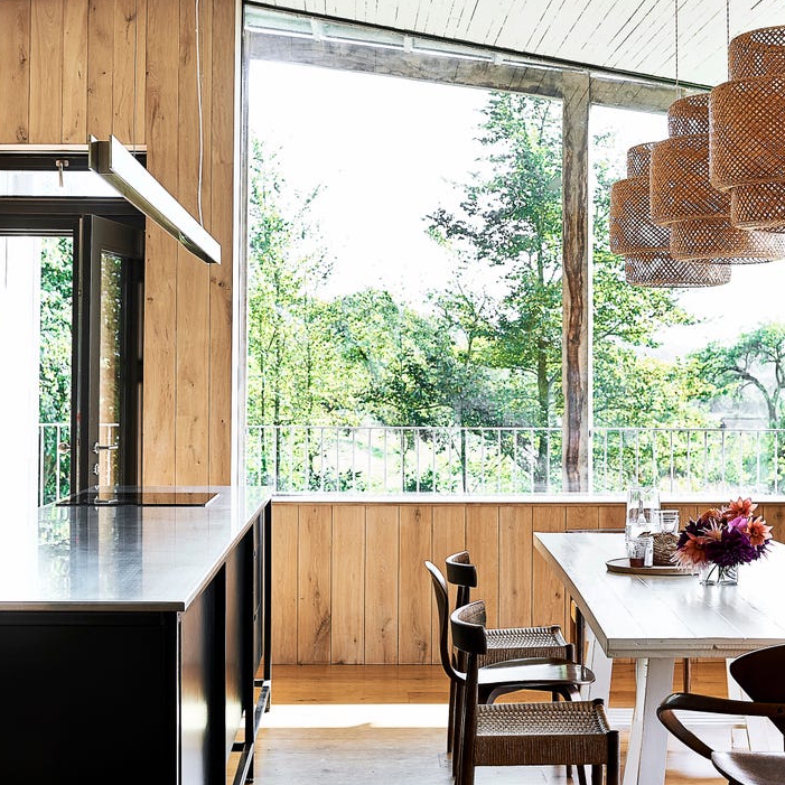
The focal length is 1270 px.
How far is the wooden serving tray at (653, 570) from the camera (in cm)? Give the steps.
Edge pixels: (606, 565), (690, 575)
True size ≈ 27.7 cm
Size in the image = √((690 - 606)² + (575 - 565)²) = 85 px
Depth = focal length × true size / size in the image = 1270 × 27.7 / 85 = 413.9 cm
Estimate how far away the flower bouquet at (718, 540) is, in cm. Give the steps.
Edge pixels: (677, 563), (758, 509)
True size ≈ 29.9 cm
Size in the image = √((758 - 677)² + (563 - 509)²) = 97 px
Depth = focal length × true size / size in the image = 1270 × 29.9 / 97 = 391.5 cm
